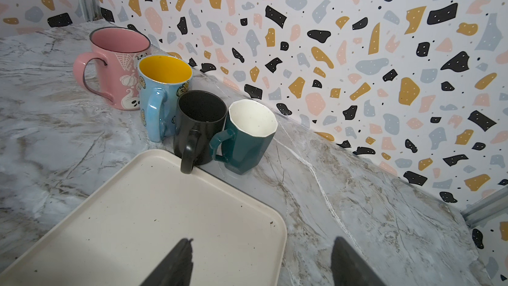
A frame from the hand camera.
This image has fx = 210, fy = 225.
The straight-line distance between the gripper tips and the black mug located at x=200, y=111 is 316 millimeters.
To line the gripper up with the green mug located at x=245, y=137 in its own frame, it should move 21 millimeters left and 59 millimeters down.
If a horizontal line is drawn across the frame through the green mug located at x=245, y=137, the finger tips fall below it.
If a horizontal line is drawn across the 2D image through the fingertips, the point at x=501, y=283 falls below it.
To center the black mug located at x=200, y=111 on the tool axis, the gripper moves 108 millimeters left and 53 millimeters down.
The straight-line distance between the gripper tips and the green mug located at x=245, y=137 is 218 millimeters.
